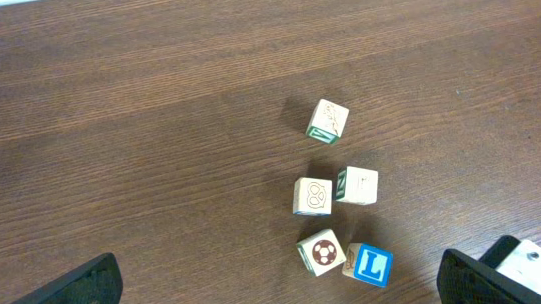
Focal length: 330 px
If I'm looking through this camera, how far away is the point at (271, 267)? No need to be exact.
0.30 m
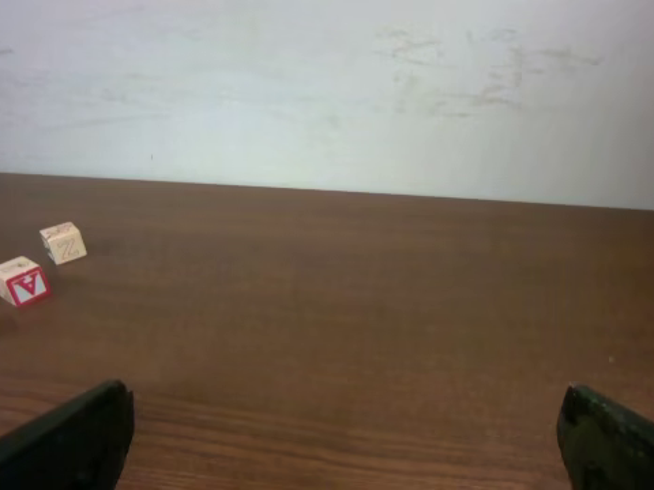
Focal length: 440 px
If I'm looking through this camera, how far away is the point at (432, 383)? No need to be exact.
0.32 m
